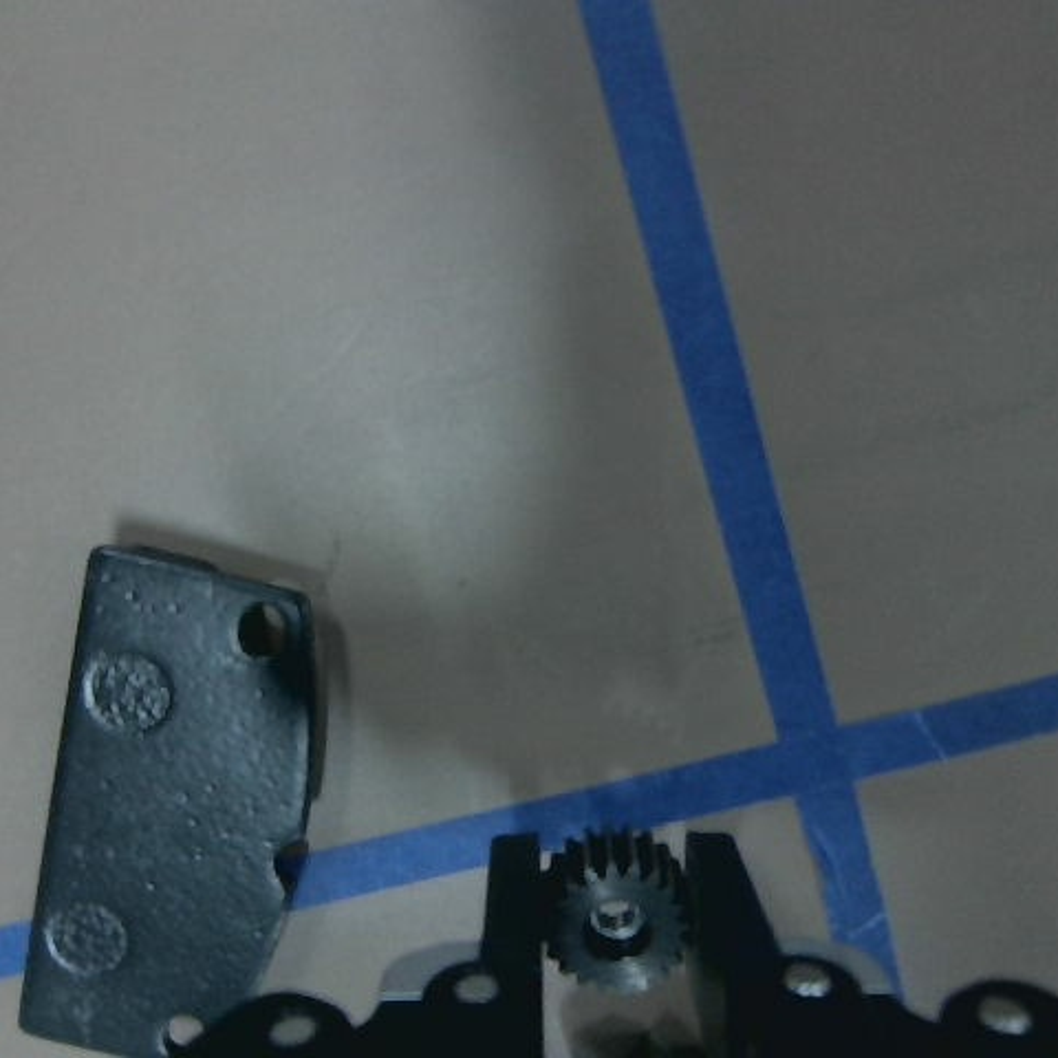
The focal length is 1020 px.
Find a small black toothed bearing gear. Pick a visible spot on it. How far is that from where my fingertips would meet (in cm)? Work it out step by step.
Where the fingertips would meet: at (611, 899), depth ≈ 16.0 cm
Small black toothed bearing gear: at (618, 880), depth ≈ 14.5 cm
Forward = object depth - fingertip depth = 14.5 - 16.0 = -1.5 cm
Right of the fingertips ≈ 0.0 cm
Down from the fingertips ≈ -0.8 cm
Straight-line distance = sqrt(forward^2 + right^2 + down^2) = sqrt((-1.5)^2 + 0.0^2 + (-0.8)^2) = 1.7 cm
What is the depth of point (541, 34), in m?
0.149
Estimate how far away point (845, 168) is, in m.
0.151
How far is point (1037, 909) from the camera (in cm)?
17.4
